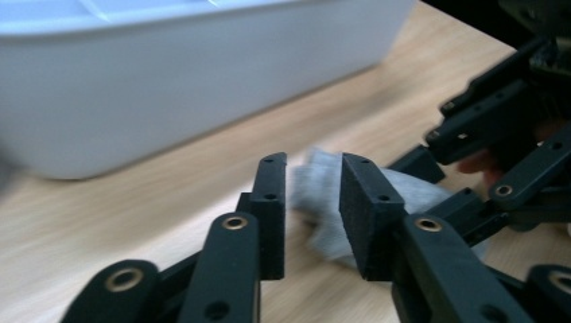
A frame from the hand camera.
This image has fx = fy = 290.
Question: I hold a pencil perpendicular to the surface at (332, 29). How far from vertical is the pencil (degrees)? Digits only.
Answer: 87

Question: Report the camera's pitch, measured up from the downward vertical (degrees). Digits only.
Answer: 42

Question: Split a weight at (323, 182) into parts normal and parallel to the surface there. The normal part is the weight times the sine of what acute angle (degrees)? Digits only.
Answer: 69

